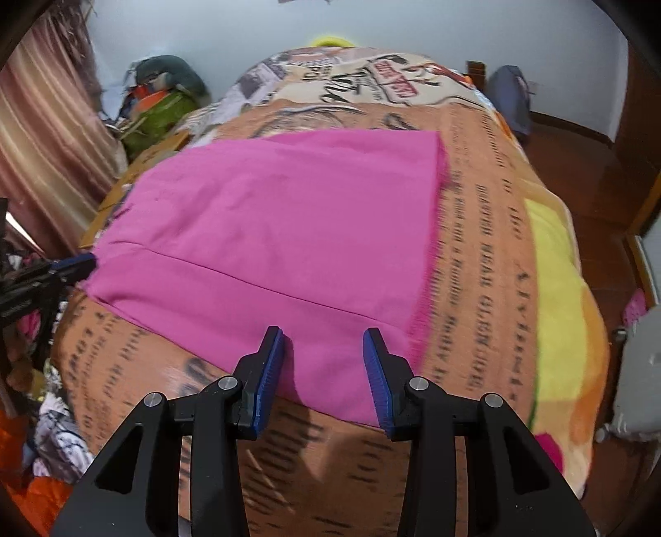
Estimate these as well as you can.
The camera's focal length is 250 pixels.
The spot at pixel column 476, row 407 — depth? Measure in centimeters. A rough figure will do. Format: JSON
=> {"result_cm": 7}
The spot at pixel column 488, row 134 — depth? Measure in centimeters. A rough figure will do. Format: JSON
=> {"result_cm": 24}
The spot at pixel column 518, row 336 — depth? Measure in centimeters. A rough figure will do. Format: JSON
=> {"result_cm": 12}
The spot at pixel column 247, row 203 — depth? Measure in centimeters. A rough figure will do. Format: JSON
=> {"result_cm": 17}
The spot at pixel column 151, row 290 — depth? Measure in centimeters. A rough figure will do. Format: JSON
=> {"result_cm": 13}
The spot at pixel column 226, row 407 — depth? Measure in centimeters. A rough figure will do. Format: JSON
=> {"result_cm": 7}
